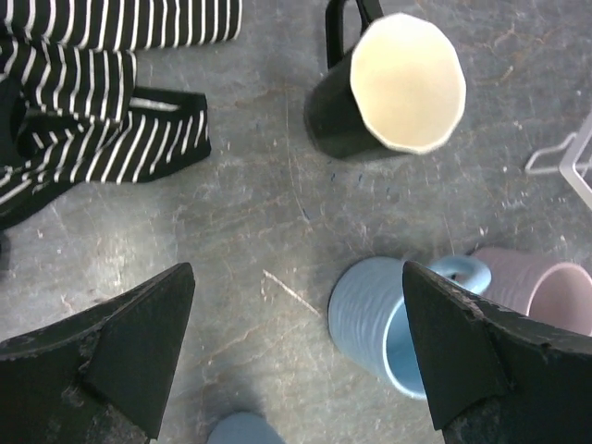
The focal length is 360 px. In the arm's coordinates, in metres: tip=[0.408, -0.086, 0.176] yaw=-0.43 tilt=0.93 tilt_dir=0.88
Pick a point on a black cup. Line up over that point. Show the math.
Black cup: pixel (336, 127)
Where the gripper would land: (235, 246)
Gap right in the picture ~ 0.056 m
Gap up in the picture ~ 0.083 m
Picture right, in the arm's axes = (cos(yaw), sin(yaw)) = (cos(-0.43), sin(-0.43)) = (0.909, -0.417)
Picture up, in the arm's axes = (-sin(yaw), cos(yaw)) = (0.417, 0.909)
Move = gap right * picture right + gap up * picture up = 0.056 * (0.909, -0.417) + 0.083 * (0.417, 0.909) = (0.086, 0.052) m
New position = tip + move = (0.408, -0.086) + (0.086, 0.052) = (0.494, -0.034) m
Length of the move = sqrt(0.086**2 + 0.052**2) = 0.100 m
Lined up before moving (within 0.02 m)? 0.100 >= 0.02, so no
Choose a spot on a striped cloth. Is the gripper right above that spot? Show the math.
Striped cloth: pixel (91, 127)
Where the gripper would land: (235, 246)
Gap right in the picture ~ -0.104 m
Gap up in the picture ~ 0.088 m
Picture right, in the arm's axes = (cos(yaw), sin(yaw)) = (cos(-0.43), sin(-0.43)) = (0.909, -0.417)
Picture up, in the arm's axes = (-sin(yaw), cos(yaw)) = (0.417, 0.909)
Move = gap right * picture right + gap up * picture up = -0.104 * (0.909, -0.417) + 0.088 * (0.417, 0.909) = (-0.058, 0.123) m
New position = tip + move = (0.408, -0.086) + (-0.058, 0.123) = (0.350, 0.037) m
Length of the move = sqrt((-0.058)**2 + 0.123**2) = 0.136 m
Lined up (within 0.02 m)? 0.136 >= 0.02, so no
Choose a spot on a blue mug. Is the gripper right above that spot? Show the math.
Blue mug: pixel (368, 324)
Where the gripper would land: (235, 246)
Gap right in the picture ~ 0.088 m
Gap up in the picture ~ -0.056 m
Picture right, in the arm's axes = (cos(yaw), sin(yaw)) = (cos(-0.43), sin(-0.43)) = (0.909, -0.417)
Picture up, in the arm's axes = (-sin(yaw), cos(yaw)) = (0.417, 0.909)
Move = gap right * picture right + gap up * picture up = 0.088 * (0.909, -0.417) + (-0.056) * (0.417, 0.909) = (0.057, -0.088) m
New position = tip + move = (0.408, -0.086) + (0.057, -0.088) = (0.465, -0.174) m
Length of the move = sqrt(0.057**2 + (-0.088)**2) = 0.105 m
Lined up (within 0.02 m)? 0.105 >= 0.02, so no
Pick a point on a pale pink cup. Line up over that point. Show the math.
Pale pink cup: pixel (566, 302)
Where the gripper would land: (235, 246)
Gap right in the picture ~ 0.308 m
Gap up in the picture ~ -0.059 m
Picture right, in the arm's axes = (cos(yaw), sin(yaw)) = (cos(-0.43), sin(-0.43)) = (0.909, -0.417)
Picture up, in the arm's axes = (-sin(yaw), cos(yaw)) = (0.417, 0.909)
Move = gap right * picture right + gap up * picture up = 0.308 * (0.909, -0.417) + (-0.059) * (0.417, 0.909) = (0.255, -0.182) m
New position = tip + move = (0.408, -0.086) + (0.255, -0.182) = (0.663, -0.268) m
Length of the move = sqrt(0.255**2 + (-0.182)**2) = 0.313 m
Lined up before moving (within 0.02 m)? 0.313 >= 0.02, so no
